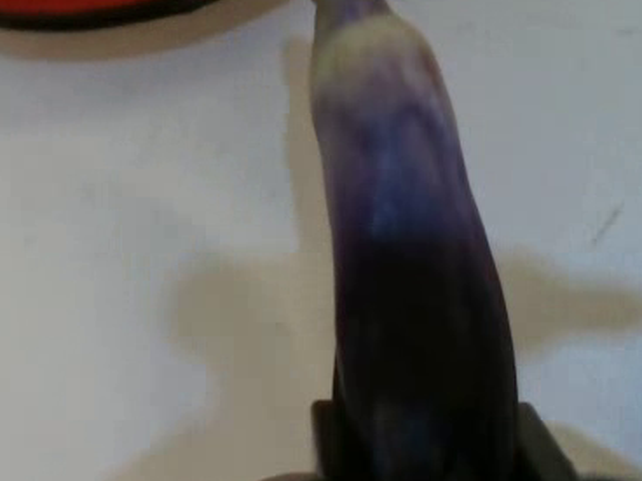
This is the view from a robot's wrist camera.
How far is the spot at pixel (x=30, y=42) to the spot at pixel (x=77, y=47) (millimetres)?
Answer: Looks like 14 millimeters.
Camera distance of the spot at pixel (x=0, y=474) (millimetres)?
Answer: 281 millimeters, roughly.
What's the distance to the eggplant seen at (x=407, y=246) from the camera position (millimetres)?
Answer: The eggplant seen at (x=407, y=246) sits about 163 millimeters away.
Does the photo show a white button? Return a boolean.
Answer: false
